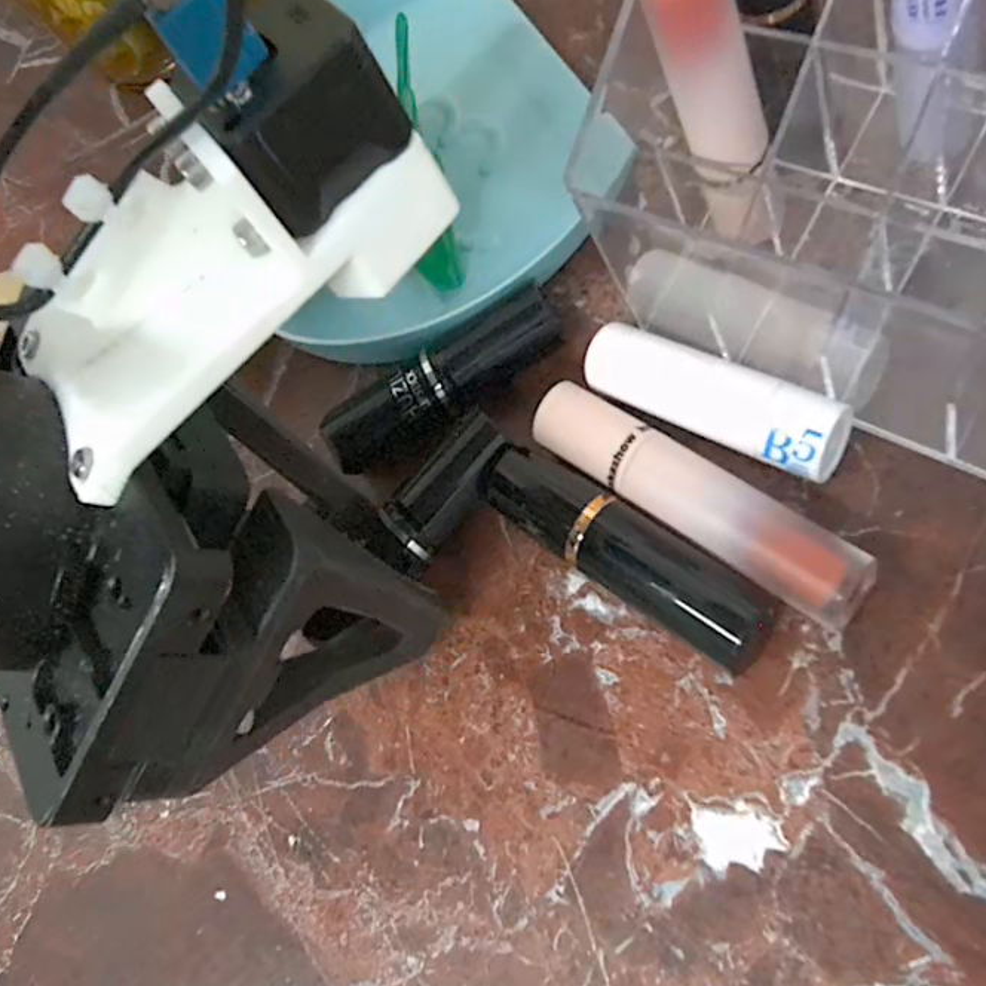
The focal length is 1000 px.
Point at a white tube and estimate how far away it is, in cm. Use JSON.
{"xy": [746, 410], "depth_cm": 24.5}
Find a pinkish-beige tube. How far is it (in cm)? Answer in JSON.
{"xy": [618, 447], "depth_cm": 25.4}
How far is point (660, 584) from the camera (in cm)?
23.9
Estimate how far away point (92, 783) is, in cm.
19.5
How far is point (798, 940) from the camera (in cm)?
21.9
